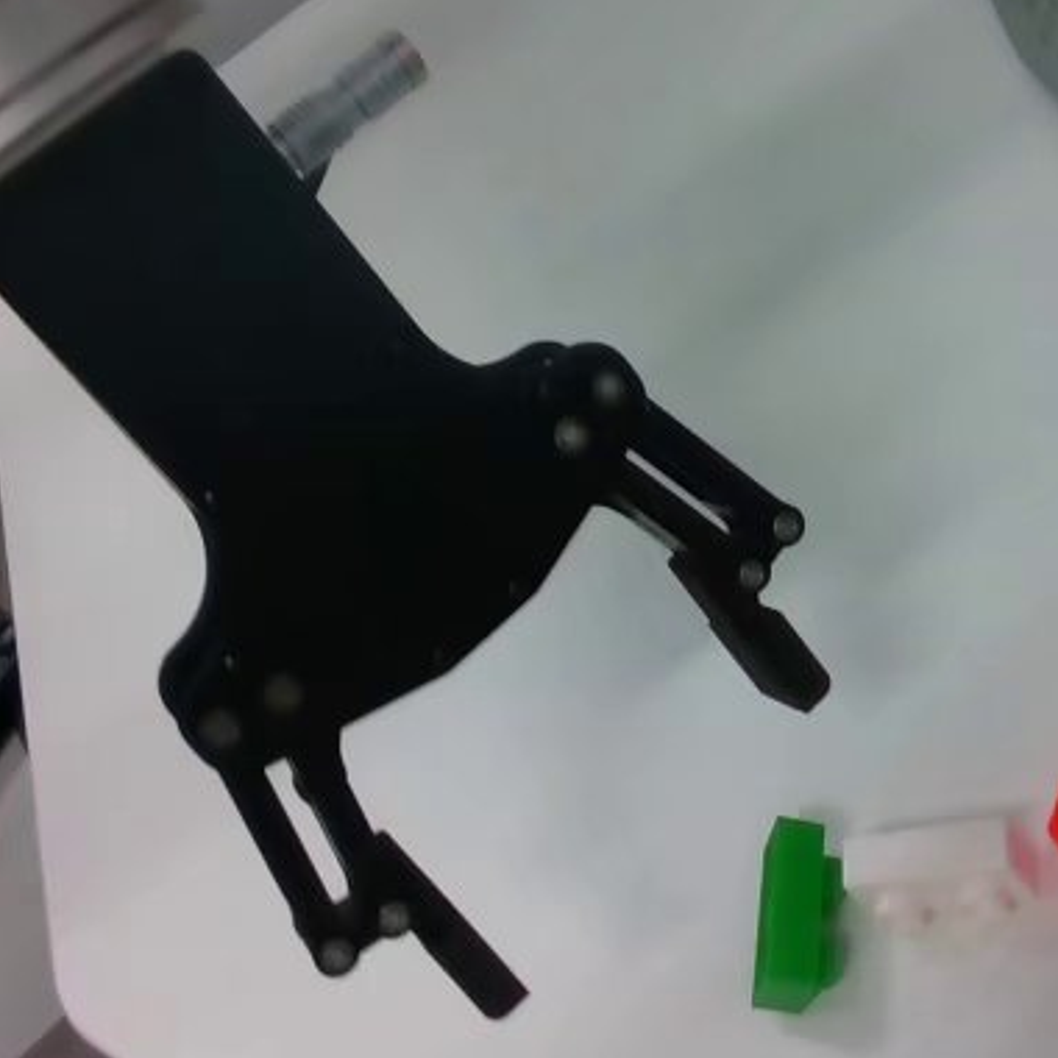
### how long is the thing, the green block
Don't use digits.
Thirty-four millimetres

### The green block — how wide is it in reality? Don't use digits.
Fourteen millimetres

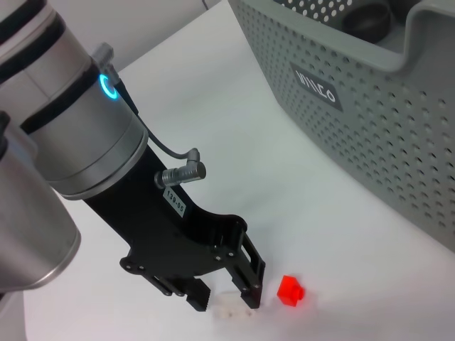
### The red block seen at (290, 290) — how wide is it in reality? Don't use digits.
Eighteen millimetres

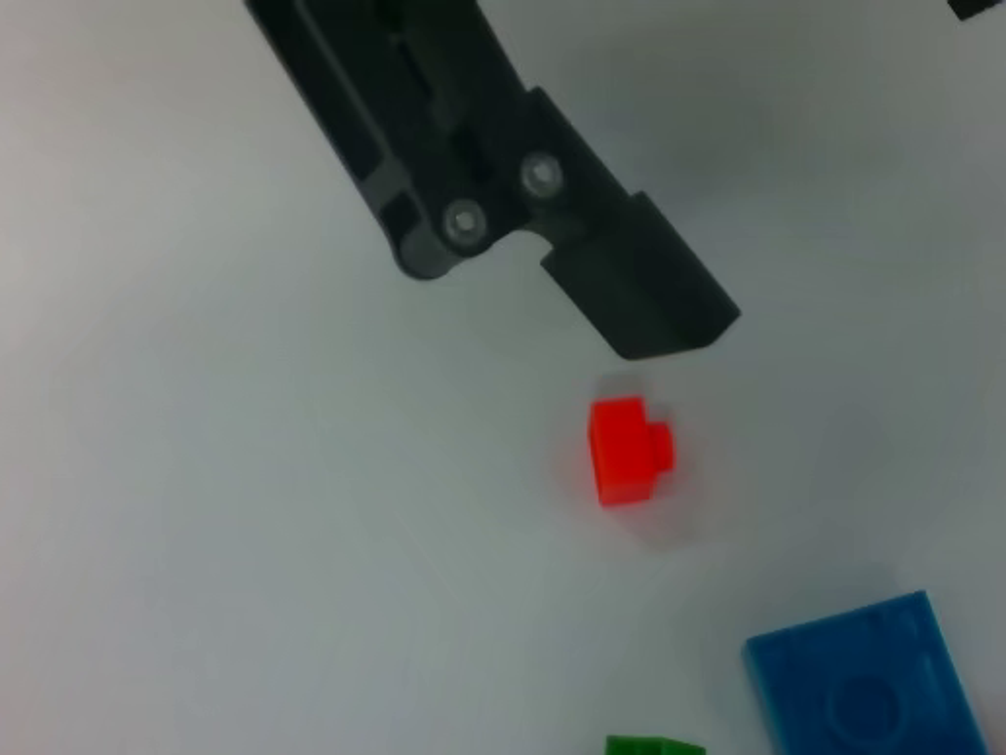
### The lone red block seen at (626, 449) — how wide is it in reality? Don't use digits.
Fifteen millimetres

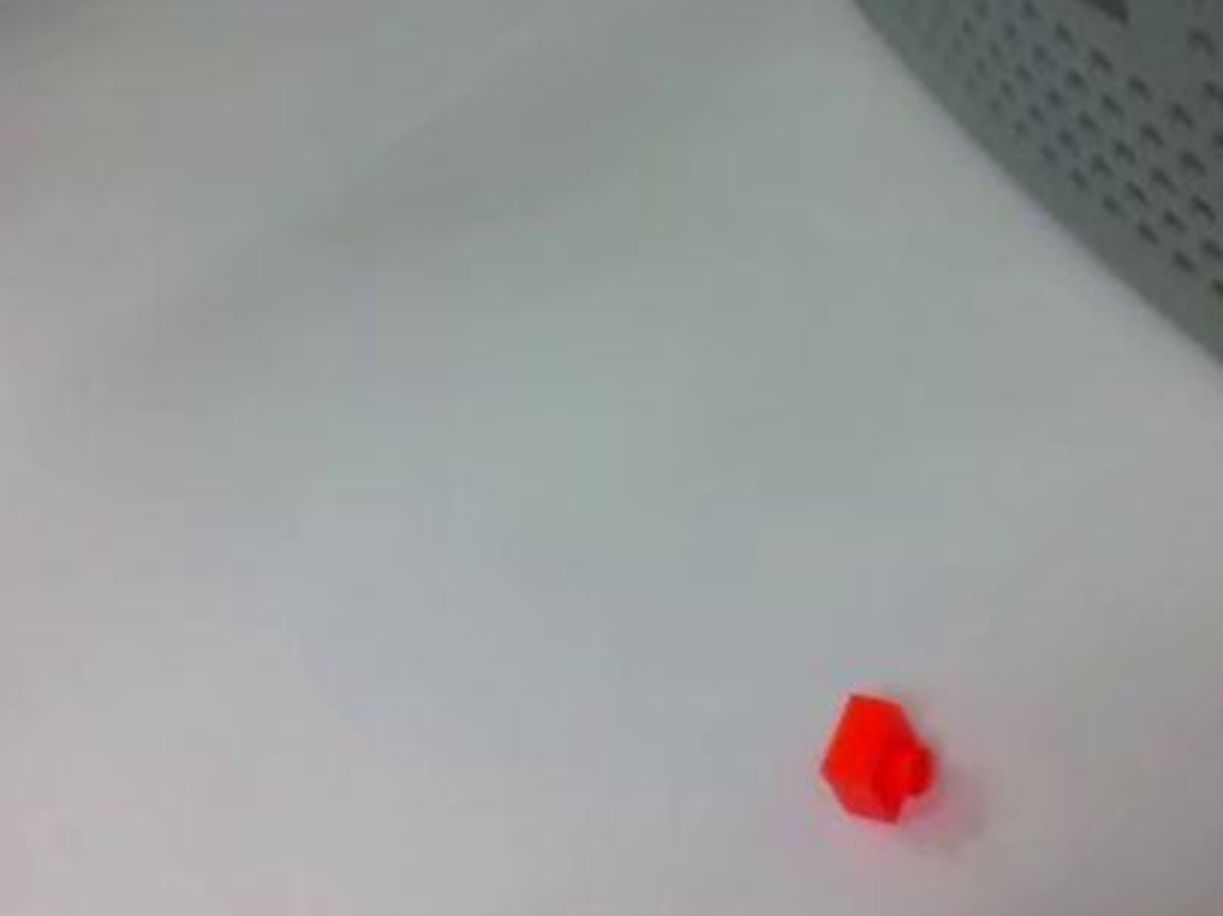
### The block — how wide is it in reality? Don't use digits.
Eighteen millimetres

